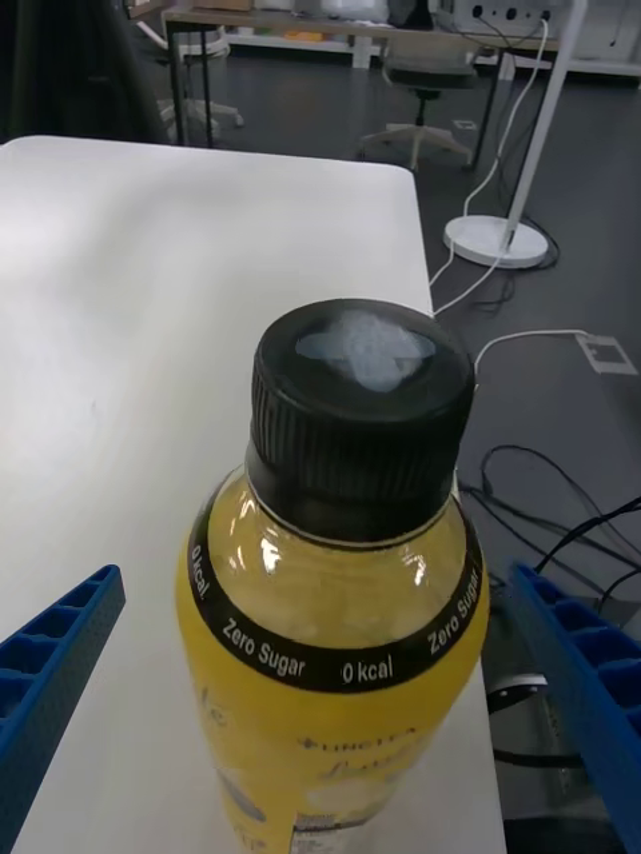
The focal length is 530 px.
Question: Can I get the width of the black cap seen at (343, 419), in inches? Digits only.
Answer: 1.1

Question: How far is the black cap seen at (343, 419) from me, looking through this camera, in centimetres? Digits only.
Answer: 6.4

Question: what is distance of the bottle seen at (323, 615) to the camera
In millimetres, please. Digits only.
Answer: 80

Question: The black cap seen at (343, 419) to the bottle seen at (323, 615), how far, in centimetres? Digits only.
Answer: 3.4

